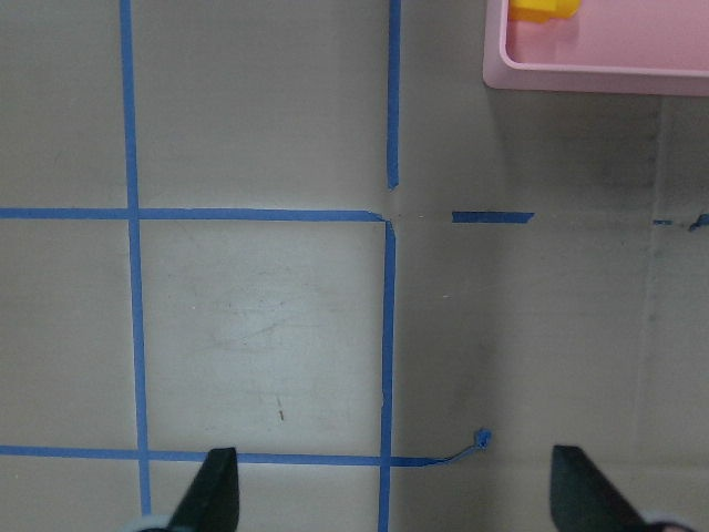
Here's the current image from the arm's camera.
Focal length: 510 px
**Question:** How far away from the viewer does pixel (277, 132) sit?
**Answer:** Roughly 46.6 cm from the viewpoint.

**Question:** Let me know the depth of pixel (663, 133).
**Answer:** I'd estimate 45.6 cm.

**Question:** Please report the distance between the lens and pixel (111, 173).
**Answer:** The depth is 47.5 cm.

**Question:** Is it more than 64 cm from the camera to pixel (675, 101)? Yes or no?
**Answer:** no

